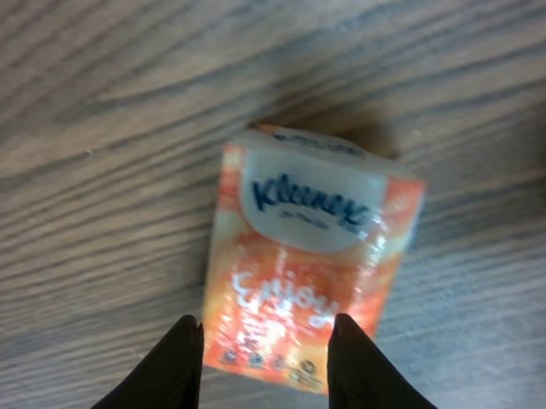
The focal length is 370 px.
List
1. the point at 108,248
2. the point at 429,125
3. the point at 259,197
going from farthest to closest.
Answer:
the point at 108,248 → the point at 429,125 → the point at 259,197

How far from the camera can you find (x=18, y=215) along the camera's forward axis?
13.6 cm

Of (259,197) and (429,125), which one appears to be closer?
(259,197)

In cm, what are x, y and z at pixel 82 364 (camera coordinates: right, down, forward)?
(-8.3, 6.9, 15.6)

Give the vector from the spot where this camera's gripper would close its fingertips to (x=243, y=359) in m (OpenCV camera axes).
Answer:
(-0.004, 0.011, 0.010)

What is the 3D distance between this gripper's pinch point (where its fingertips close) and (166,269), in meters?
0.055

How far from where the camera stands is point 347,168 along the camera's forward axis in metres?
0.086

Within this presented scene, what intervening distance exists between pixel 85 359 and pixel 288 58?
0.146 meters

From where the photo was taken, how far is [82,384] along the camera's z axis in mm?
160

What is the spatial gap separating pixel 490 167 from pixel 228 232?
0.082 meters

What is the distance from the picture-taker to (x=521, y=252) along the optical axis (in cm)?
12.1

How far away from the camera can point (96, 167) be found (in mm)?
127

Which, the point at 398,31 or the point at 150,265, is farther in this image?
the point at 150,265

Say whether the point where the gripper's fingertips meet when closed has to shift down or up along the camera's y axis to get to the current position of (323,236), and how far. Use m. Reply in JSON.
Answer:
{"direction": "up", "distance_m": 0.026}

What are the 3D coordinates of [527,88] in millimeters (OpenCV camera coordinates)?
(72, -33, 106)

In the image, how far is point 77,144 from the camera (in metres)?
0.125

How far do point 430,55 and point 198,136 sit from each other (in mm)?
73

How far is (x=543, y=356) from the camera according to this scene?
131 mm

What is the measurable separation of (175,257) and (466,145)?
103 mm

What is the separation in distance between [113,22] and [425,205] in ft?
0.371

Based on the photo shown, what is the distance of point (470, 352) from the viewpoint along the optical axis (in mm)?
134

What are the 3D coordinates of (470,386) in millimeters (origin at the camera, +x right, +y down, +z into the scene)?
(73, 68, 138)

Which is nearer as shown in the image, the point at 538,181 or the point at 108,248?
the point at 538,181

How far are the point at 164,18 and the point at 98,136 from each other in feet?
0.146

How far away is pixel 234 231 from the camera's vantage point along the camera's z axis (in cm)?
9.5

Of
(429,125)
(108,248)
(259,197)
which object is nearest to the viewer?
(259,197)

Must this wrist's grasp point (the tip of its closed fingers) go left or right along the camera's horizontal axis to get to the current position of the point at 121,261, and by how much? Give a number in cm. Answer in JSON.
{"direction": "left", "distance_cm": 5.3}
